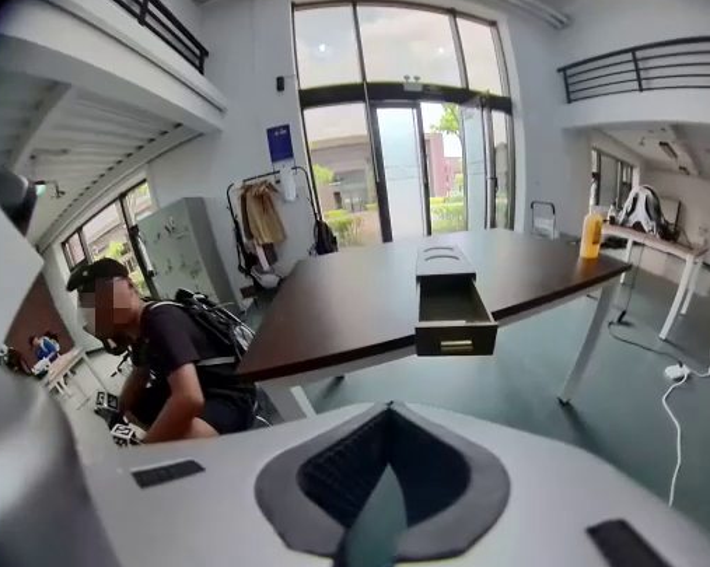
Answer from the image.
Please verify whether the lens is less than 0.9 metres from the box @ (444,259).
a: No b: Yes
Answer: b
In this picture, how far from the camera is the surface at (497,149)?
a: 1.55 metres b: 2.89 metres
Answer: b
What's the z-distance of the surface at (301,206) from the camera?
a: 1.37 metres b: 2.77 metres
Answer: b
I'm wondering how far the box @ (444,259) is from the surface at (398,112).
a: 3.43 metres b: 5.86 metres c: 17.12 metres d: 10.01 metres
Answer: a
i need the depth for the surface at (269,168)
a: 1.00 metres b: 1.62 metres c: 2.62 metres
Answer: c
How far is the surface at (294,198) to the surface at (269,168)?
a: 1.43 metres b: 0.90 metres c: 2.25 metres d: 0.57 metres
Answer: d
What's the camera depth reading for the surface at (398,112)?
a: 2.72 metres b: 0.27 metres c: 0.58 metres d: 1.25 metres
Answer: a
